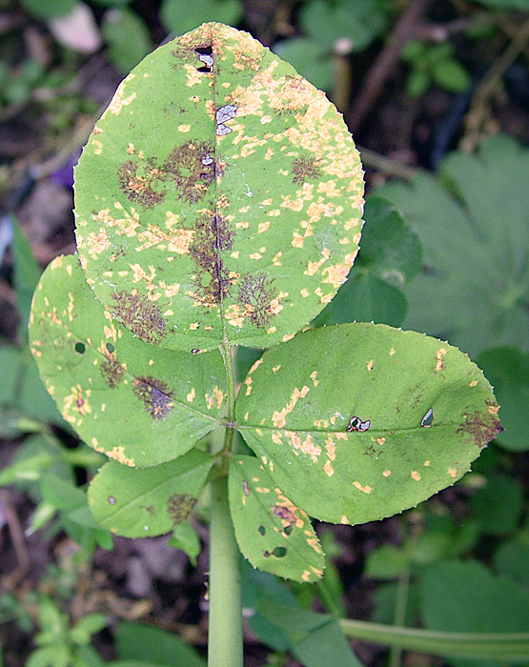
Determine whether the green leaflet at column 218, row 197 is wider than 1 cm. Yes.
